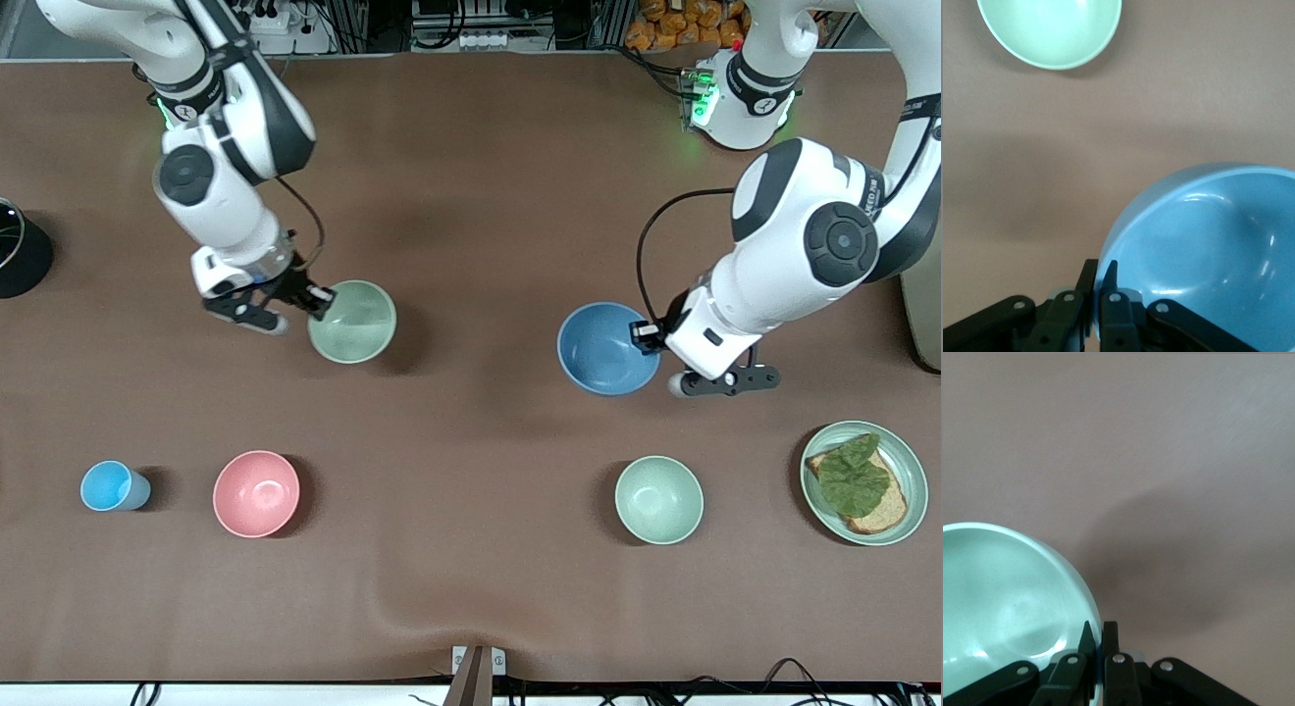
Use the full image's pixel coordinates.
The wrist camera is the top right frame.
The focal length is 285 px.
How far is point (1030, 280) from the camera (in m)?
0.403
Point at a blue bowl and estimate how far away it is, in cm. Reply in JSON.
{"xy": [1233, 256], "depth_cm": 18.9}
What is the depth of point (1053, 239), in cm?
39.2
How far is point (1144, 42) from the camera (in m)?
0.344
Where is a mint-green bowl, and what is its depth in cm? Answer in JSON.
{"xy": [1050, 29], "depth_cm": 31.4}
